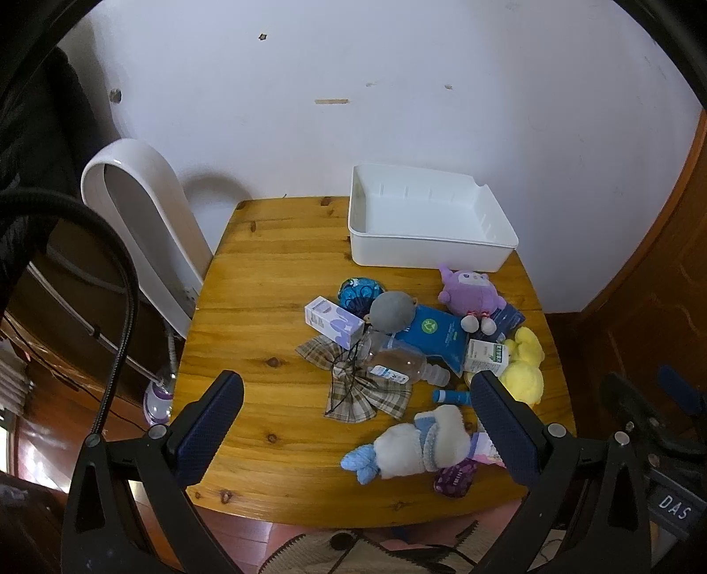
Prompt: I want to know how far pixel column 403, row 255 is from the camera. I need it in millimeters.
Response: approximately 460 millimeters

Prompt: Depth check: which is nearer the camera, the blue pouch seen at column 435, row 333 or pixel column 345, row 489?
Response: pixel column 345, row 489

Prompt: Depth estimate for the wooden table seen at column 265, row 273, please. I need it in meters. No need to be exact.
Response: approximately 0.48 meters

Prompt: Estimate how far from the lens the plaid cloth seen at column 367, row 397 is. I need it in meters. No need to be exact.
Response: approximately 0.36 meters

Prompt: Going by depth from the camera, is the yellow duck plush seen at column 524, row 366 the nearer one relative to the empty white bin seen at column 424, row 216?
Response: yes

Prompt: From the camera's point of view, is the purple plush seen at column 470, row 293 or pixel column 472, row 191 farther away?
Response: pixel column 472, row 191

